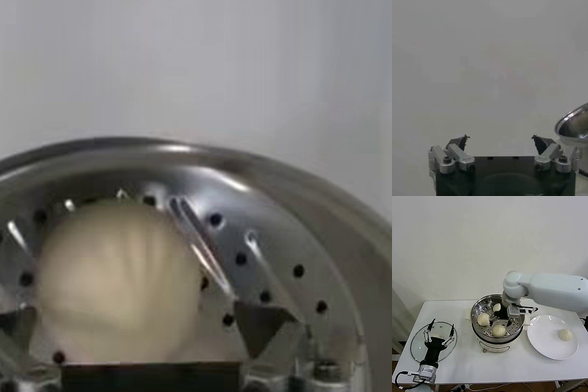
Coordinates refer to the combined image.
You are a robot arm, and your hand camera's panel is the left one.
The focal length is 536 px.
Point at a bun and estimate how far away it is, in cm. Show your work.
Pixel: (117, 284)
Edges: (36, 282), (201, 282)
Apparent size = 201 - 36 = 165 px
Actual size ≈ 7.2 cm
Distance from the camera = focal length × actual size / apparent size = 536 × 7.2 / 165 = 23.4 cm
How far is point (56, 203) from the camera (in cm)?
25.1
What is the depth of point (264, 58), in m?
0.418
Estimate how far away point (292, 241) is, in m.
0.274
